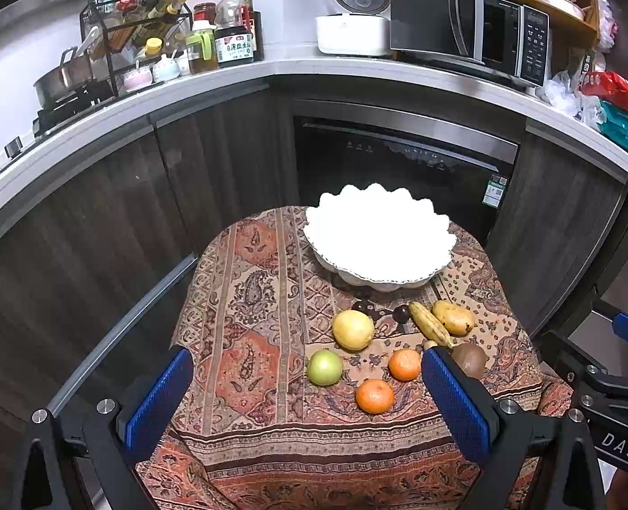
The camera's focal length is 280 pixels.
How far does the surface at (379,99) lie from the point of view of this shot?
Around 23.0 inches.
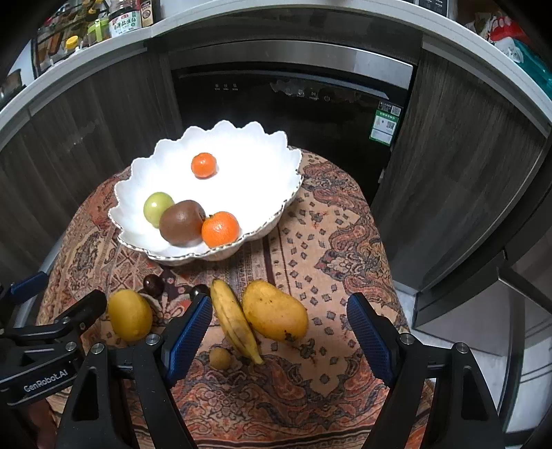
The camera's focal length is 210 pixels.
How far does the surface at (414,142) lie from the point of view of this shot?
Around 12.7 inches.
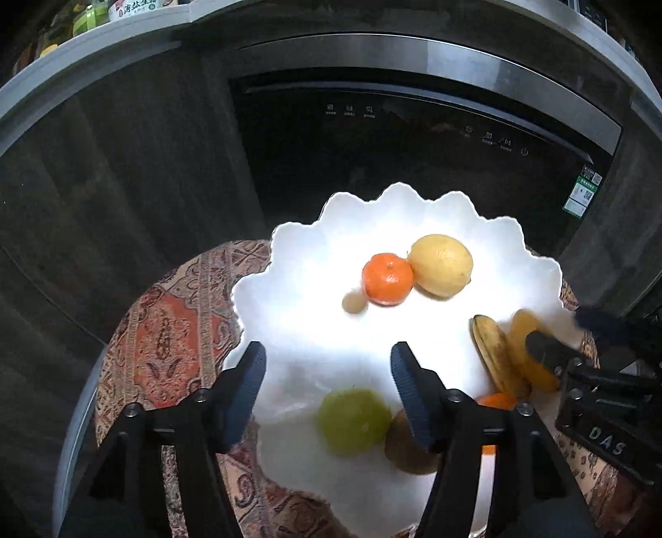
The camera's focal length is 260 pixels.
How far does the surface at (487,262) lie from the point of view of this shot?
Around 8.7 inches.
